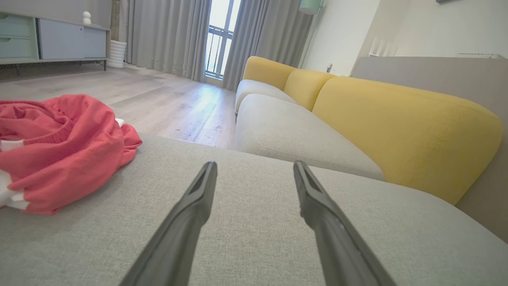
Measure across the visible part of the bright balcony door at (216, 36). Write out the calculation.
Physical size ≈ 43.2 cm
Edges: (207, 34), (231, 40)
Apparent size = √((231 − 207)² + (40 − 34)²) = 25 px
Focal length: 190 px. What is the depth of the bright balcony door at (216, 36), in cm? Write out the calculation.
Distance from the camera = focal length × physical size / apparent size = 190 × 43.2 / 25 = 328.3 cm
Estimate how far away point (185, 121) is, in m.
1.602
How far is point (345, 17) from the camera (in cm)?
212.5
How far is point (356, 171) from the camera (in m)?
0.703
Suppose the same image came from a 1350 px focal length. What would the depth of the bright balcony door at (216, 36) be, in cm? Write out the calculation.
Distance from the camera = focal length × physical size / apparent size = 1350 × 43.2 / 25 = 2332.8 cm
